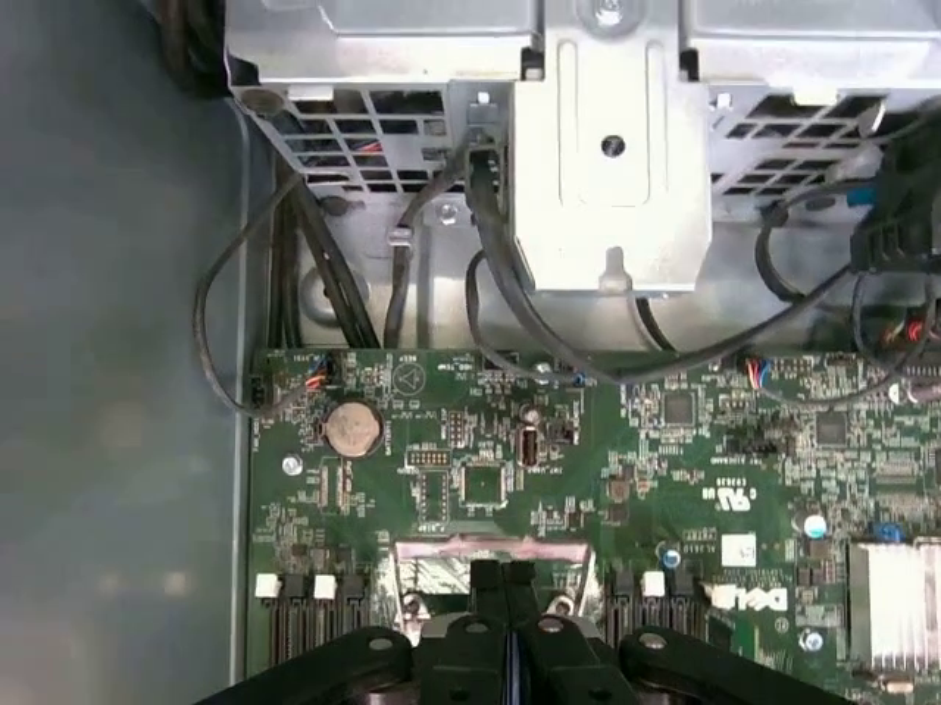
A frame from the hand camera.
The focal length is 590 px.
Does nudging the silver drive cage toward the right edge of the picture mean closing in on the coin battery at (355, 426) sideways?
no
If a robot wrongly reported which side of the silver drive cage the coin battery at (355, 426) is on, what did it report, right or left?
right
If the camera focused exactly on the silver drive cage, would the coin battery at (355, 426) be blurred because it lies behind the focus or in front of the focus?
behind the focus
